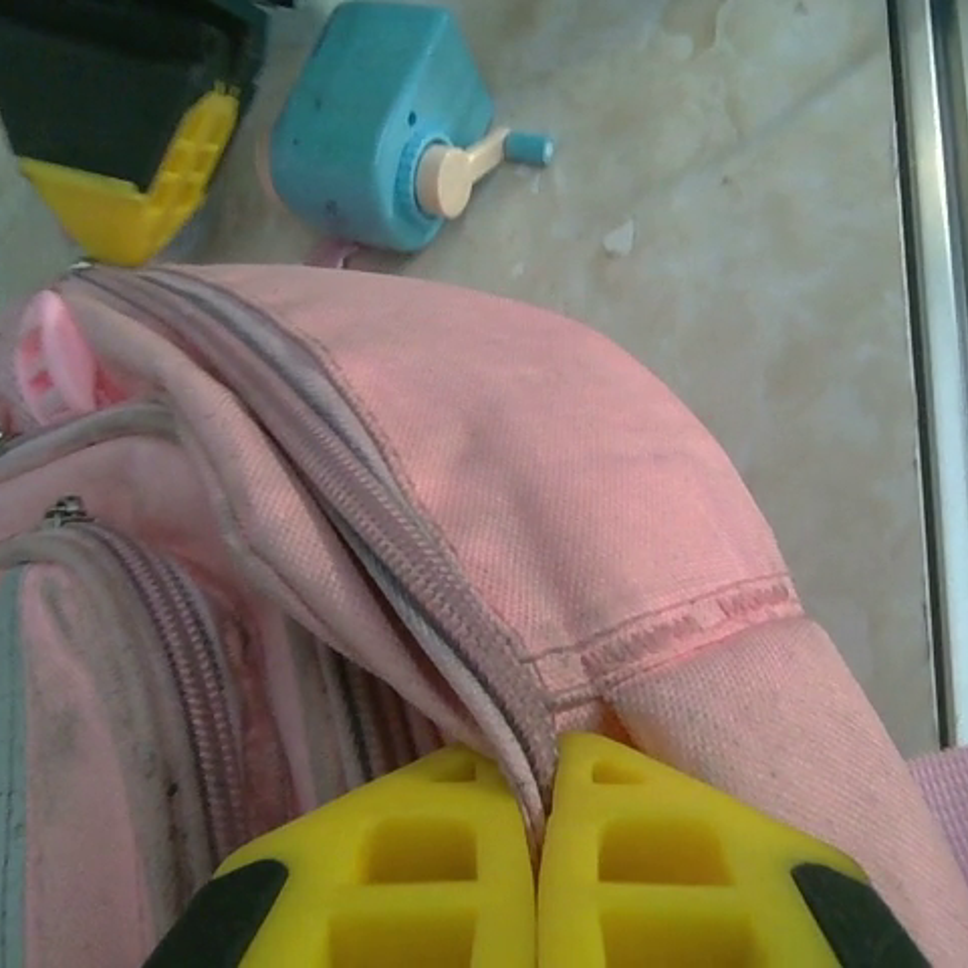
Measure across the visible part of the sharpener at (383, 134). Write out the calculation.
Actual span ≈ 9.4 cm
Edge pixels: (291, 209), (474, 61)
Span in pixels = √((474 − 291)² + (209 − 61)²) = 235 px
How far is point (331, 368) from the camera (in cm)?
10.9
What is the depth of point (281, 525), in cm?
9.6
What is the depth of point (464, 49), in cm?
30.9
